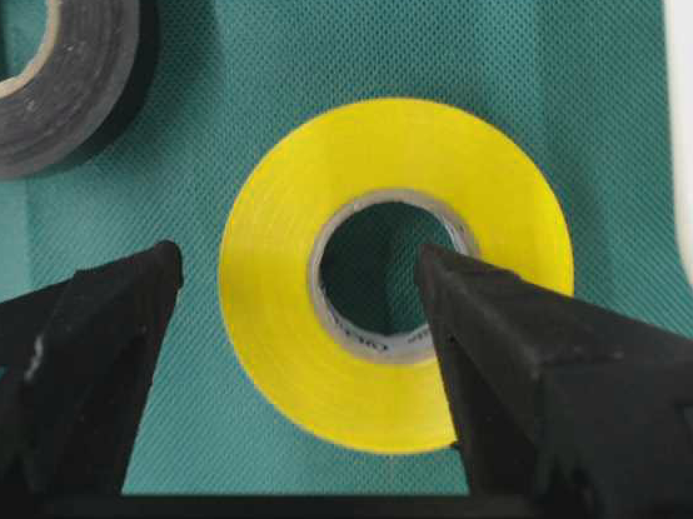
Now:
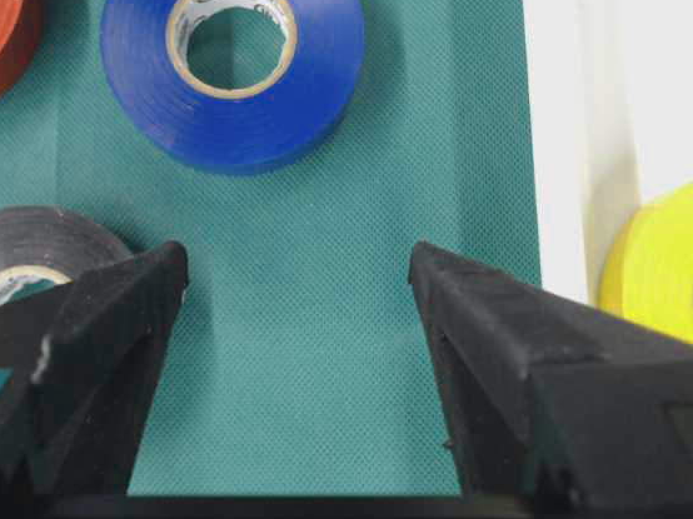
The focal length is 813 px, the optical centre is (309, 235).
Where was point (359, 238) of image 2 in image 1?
out of view
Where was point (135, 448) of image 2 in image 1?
on the gripper
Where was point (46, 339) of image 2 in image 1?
on the gripper
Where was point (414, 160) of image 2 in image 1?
out of view
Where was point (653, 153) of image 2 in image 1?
out of view
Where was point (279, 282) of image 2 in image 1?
out of view
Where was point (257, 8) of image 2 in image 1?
out of view
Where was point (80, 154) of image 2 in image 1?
out of view
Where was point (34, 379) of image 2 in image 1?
on the gripper
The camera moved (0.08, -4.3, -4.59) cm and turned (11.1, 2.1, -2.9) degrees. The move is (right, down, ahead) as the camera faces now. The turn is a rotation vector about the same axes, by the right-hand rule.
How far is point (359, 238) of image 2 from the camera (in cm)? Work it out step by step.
Match in image 1: out of view, so can't triangulate
Depth by eye ≈ 24.0 cm
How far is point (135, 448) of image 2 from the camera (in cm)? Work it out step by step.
Match in image 1: it moves with the camera, so can't triangulate
Depth by eye ≈ 12.9 cm
